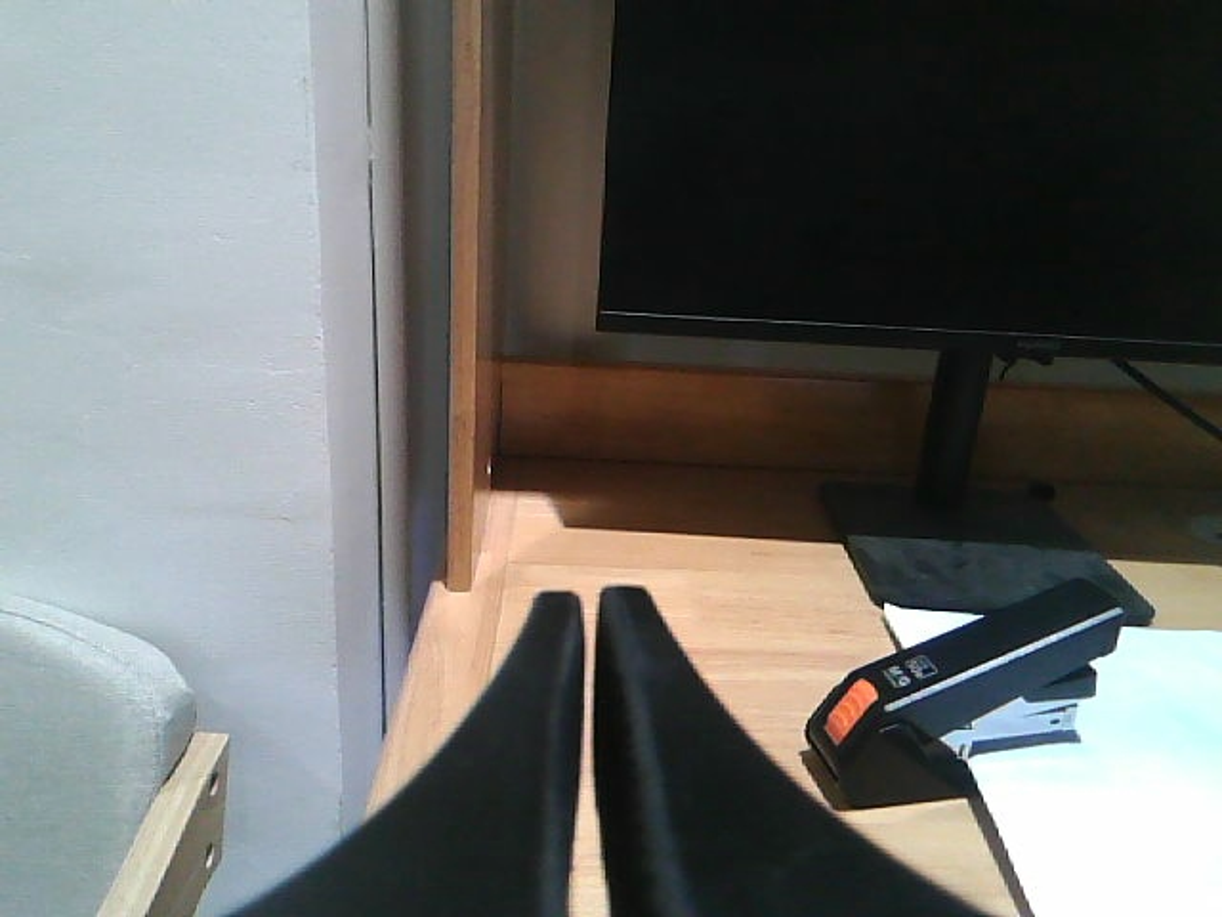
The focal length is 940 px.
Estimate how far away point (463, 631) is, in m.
0.537
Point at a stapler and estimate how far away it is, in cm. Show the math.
Pixel: (999, 682)
Edges: (825, 768), (1114, 646)
Apparent size = sqrt((1114 - 825)^2 + (768 - 646)^2) = 314 px
Physical size: about 14.4 cm
Distance from the camera = focal length * physical size / apparent size = 940 * 14.4 / 314 = 43.1 cm
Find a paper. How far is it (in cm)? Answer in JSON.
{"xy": [1110, 820], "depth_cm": 41.5}
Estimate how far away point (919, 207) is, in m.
0.549
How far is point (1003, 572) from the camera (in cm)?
62.3
